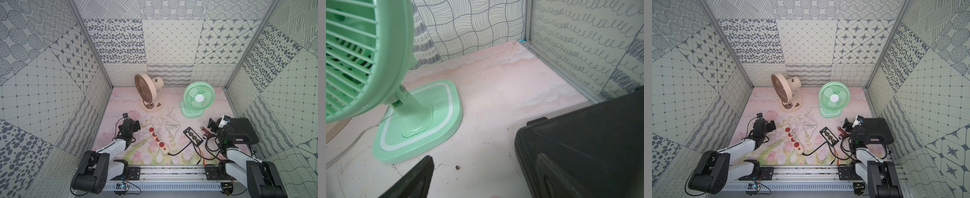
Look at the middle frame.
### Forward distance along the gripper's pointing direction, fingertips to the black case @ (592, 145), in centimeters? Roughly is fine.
About 2 cm.

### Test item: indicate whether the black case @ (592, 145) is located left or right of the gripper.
Right.

